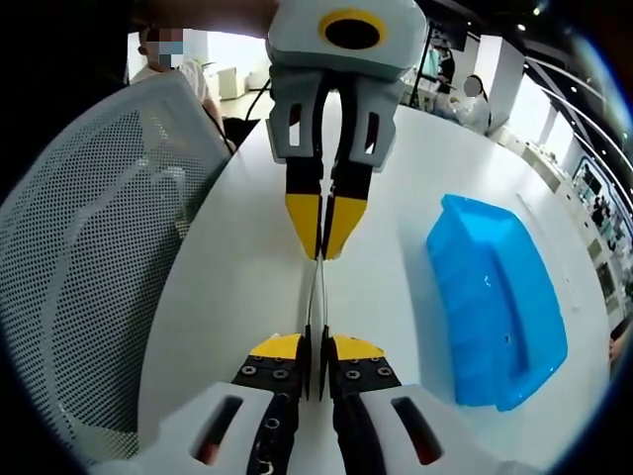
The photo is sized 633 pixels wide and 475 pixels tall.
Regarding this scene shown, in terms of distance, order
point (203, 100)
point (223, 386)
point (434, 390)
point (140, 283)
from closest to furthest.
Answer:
point (223, 386)
point (434, 390)
point (140, 283)
point (203, 100)

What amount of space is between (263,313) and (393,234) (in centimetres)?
13.1

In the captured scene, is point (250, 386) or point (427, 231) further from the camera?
point (427, 231)

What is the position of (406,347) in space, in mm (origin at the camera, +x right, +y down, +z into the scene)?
(61, 72, 122)

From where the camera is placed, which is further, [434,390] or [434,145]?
[434,145]

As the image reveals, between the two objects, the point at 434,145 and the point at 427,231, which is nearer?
the point at 427,231

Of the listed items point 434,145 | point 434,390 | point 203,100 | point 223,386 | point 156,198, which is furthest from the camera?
point 203,100

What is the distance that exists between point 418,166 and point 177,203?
32.9 centimetres

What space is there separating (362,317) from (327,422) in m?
0.07

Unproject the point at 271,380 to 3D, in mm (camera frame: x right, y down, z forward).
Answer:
(-17, 50, 63)

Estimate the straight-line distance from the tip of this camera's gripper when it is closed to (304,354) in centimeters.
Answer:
3.1

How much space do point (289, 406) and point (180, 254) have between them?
15.5 centimetres

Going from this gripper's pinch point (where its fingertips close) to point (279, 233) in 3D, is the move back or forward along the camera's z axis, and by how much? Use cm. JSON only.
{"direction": "forward", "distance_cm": 5.1}

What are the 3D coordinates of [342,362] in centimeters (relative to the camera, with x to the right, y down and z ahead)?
(1.0, 5.1, 7.7)

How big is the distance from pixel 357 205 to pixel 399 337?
0.308ft

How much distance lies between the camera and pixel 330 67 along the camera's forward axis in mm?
89

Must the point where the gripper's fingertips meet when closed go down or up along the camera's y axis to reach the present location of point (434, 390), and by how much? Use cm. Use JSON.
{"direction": "down", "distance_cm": 4.0}

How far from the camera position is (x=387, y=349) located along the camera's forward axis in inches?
4.75

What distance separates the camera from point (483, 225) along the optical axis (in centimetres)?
16.2

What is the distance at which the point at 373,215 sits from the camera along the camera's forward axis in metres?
0.20

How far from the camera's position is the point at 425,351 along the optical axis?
4.69 inches

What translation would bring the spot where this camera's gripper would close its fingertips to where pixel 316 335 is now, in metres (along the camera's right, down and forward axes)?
(-0.006, -0.002, 0.000)

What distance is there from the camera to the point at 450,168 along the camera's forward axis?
0.30m

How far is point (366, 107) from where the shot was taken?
10.3 cm

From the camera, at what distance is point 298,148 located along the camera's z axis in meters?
0.11

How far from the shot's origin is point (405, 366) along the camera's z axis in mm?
113
